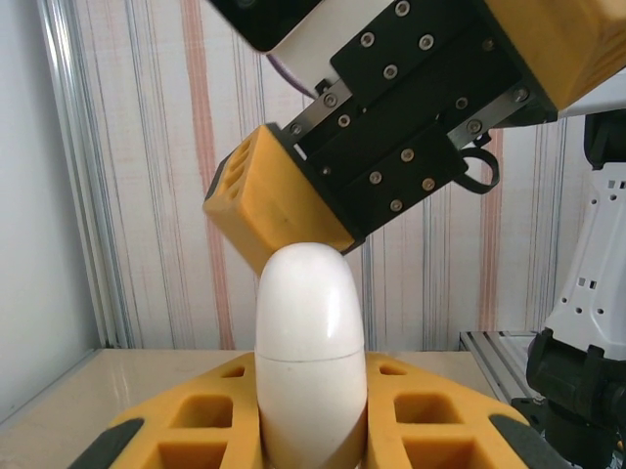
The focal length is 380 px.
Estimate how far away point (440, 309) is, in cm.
74.8
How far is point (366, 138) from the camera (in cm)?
15.6
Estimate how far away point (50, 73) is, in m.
0.71
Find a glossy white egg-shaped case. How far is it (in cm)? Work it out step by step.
Position in the image: (310, 352)
Edge pixels: (255, 359), (364, 353)
Apparent size = √((364 − 255)² + (359 − 353)²) = 109 px
True size ≈ 2.0 cm
Distance = focal length × true size ÷ apparent size = 380 × 2.0 ÷ 109 = 7.0 cm
